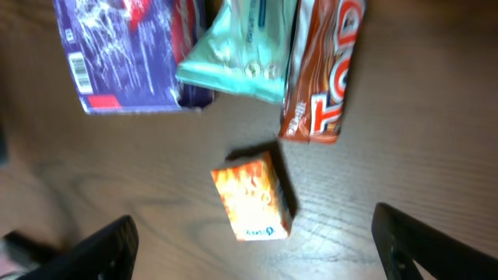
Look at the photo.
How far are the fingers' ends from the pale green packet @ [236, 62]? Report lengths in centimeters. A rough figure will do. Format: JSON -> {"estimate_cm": 11}
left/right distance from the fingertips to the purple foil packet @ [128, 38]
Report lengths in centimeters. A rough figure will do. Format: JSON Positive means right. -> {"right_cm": -9}
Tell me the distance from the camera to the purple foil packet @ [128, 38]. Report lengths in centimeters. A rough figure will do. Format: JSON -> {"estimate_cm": 18}
